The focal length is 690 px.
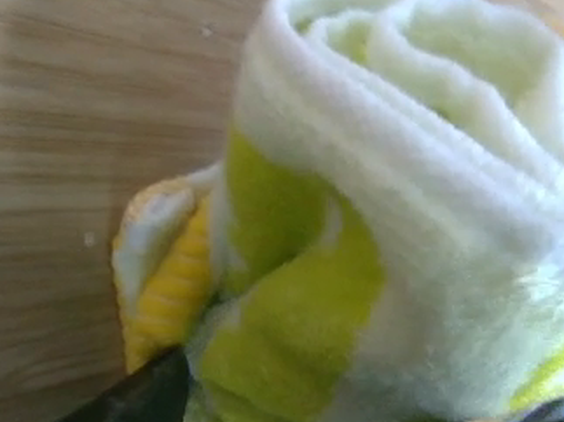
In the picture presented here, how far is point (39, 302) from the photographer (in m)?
0.115

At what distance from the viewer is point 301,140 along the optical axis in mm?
82

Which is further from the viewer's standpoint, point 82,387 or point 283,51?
point 82,387

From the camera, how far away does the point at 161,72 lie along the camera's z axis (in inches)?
4.80

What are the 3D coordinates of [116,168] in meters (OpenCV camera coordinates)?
(-0.029, -0.007, 0.120)

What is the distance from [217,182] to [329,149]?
0.091 feet

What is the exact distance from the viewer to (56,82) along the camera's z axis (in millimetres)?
106

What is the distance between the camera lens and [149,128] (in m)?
0.123

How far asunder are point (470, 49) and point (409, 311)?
0.123ft

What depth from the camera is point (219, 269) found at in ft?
0.364

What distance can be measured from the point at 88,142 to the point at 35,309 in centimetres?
3.0

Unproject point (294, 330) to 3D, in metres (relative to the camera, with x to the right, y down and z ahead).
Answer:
(0.002, 0.016, 0.093)

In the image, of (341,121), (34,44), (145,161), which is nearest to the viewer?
(341,121)

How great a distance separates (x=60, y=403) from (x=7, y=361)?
17 millimetres

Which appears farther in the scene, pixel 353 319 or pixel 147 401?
pixel 147 401

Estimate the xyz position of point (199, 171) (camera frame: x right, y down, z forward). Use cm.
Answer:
(-1.6, -0.8, 13.7)

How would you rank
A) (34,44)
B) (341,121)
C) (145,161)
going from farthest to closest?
(145,161), (34,44), (341,121)

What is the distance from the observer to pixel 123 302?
126 millimetres

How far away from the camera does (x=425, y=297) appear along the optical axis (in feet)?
0.263

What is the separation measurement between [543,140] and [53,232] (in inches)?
3.00

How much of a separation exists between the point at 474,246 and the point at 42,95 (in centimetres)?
6.8

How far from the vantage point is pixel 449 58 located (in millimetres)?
95

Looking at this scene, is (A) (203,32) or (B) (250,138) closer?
(B) (250,138)
